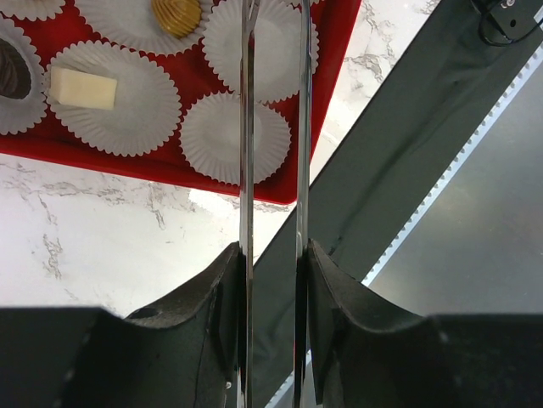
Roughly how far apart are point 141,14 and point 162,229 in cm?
15.9

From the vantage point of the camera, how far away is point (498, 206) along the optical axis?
37.7cm

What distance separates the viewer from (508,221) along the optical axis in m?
0.390

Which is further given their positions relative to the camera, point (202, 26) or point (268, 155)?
point (268, 155)

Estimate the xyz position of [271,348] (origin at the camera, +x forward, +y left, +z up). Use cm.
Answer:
(35.4, 0.6, -15.3)

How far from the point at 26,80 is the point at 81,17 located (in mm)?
51

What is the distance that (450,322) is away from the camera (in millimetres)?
34

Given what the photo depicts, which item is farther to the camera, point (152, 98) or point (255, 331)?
point (255, 331)

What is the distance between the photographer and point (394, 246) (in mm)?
354

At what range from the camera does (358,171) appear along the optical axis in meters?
0.310

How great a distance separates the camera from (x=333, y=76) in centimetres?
21.7

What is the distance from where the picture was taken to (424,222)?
0.354m

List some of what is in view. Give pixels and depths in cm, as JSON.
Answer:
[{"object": "white paper cups", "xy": [217, 141], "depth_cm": 24.2}]

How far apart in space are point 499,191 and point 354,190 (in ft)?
0.603

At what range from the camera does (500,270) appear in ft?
1.363

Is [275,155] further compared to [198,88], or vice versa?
[275,155]

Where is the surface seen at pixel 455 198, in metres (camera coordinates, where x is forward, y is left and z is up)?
(0.354, -0.191, 0.008)

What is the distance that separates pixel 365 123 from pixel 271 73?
0.103 metres
